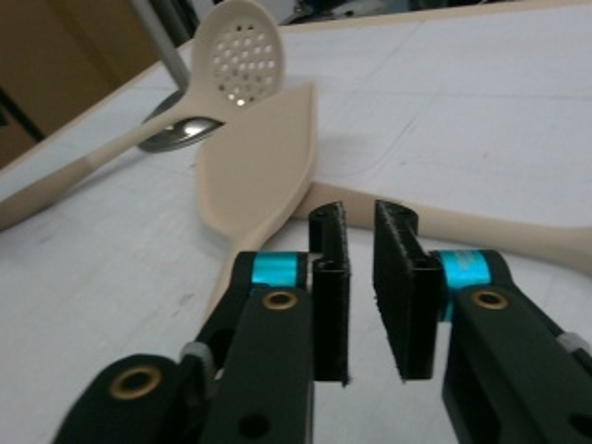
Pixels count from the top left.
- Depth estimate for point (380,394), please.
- about 151mm
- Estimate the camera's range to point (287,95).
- about 256mm
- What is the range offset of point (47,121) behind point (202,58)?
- about 1364mm
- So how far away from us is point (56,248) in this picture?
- about 324mm
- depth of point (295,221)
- about 240mm
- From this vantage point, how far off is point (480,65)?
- about 285mm
